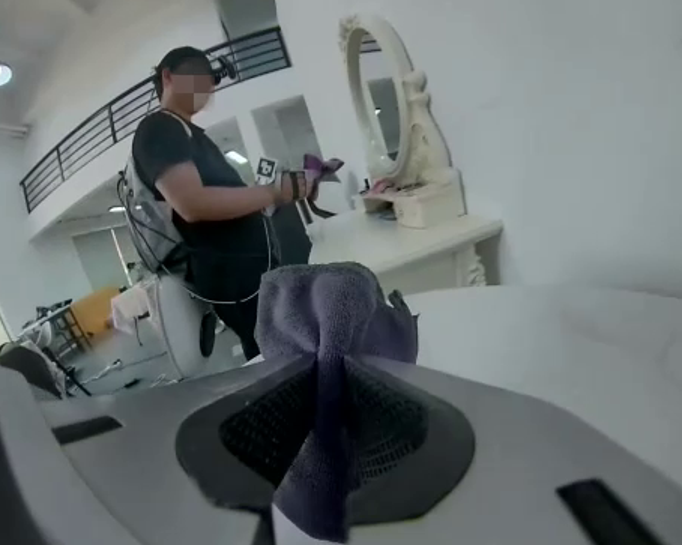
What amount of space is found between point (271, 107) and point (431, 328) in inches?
132.53

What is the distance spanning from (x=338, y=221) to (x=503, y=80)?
0.876 m

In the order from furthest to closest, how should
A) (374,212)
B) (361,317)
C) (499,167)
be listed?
1. (374,212)
2. (499,167)
3. (361,317)

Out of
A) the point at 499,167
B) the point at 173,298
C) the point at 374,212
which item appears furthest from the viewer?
the point at 374,212

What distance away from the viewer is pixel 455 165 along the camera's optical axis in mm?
542

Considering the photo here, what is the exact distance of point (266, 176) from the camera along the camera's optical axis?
0.631m

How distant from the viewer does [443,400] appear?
70 millimetres

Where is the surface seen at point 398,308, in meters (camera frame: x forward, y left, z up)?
(0.117, -0.030, -0.019)

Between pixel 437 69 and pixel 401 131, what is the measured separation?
0.737ft

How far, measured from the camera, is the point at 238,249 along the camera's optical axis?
65.2 cm

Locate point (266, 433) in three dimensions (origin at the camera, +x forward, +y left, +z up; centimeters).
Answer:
(7.5, 2.7, -6.1)

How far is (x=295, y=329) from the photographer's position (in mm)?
114

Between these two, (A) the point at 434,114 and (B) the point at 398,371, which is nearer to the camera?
(B) the point at 398,371

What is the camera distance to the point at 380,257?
0.494 metres

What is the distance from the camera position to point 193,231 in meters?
0.599

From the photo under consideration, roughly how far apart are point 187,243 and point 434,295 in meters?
0.689

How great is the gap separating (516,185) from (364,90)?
86.6 centimetres

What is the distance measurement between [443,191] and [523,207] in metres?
0.210

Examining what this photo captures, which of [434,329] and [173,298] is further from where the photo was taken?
[173,298]

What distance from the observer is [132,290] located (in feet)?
6.633

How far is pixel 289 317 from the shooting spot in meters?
0.116

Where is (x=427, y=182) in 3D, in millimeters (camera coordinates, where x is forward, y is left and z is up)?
(638, -267, 271)

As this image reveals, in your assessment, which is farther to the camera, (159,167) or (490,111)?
(159,167)
